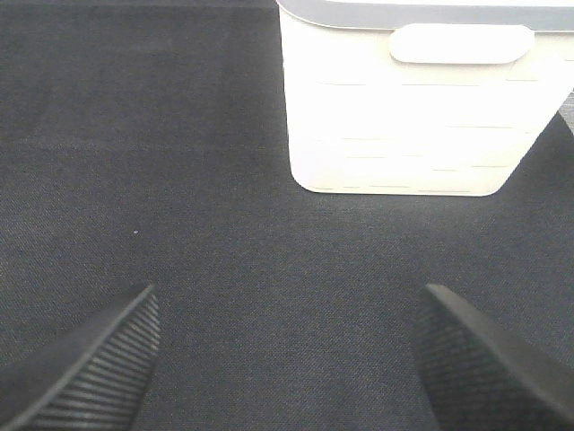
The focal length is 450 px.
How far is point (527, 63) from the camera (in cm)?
31.1
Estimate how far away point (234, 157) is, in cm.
48.4
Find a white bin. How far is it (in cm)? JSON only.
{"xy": [413, 108], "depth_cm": 34.5}
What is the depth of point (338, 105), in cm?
34.5
